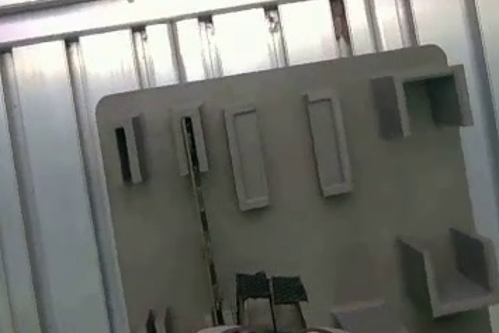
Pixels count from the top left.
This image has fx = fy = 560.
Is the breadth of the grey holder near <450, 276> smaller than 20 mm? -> No
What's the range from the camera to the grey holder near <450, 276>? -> 0.314 m
